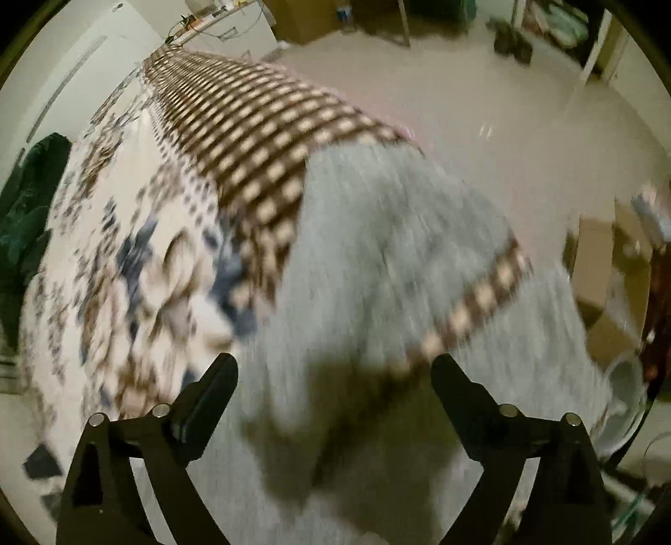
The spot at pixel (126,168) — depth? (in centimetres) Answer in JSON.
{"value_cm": 42.2}
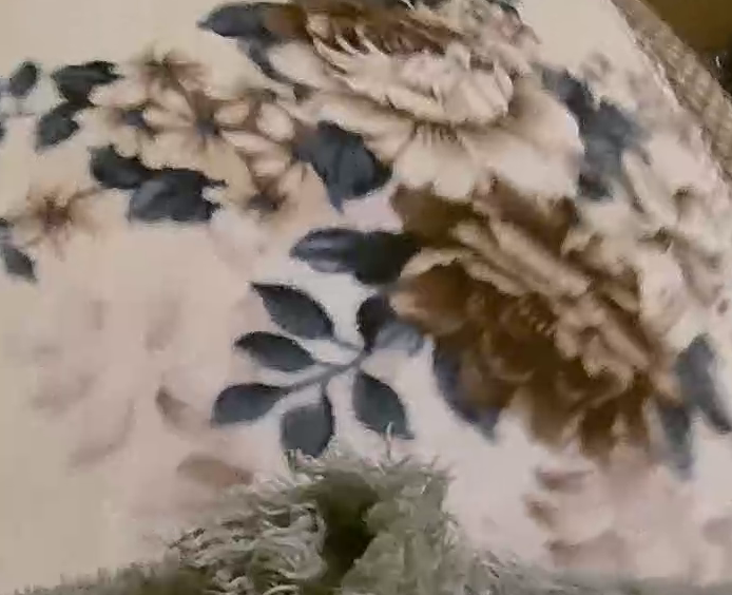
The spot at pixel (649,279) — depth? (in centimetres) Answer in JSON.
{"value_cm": 34.0}
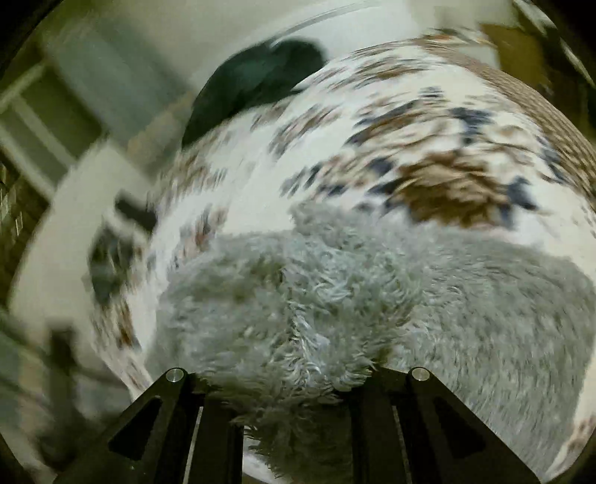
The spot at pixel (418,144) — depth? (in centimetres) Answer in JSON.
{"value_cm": 38.8}
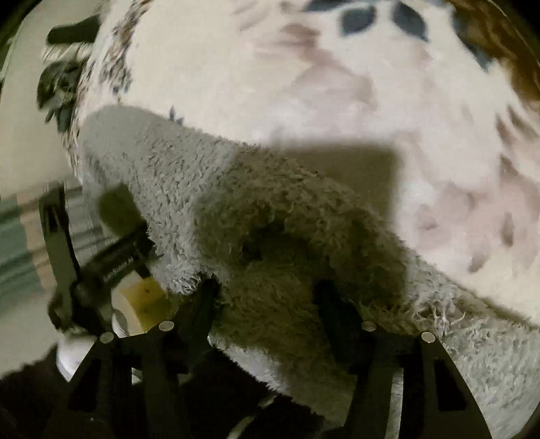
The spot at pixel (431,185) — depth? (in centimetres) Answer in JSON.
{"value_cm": 9.8}
